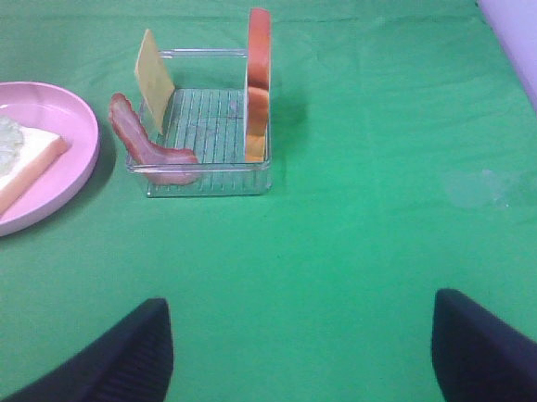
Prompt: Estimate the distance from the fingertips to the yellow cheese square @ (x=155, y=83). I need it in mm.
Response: 445 mm

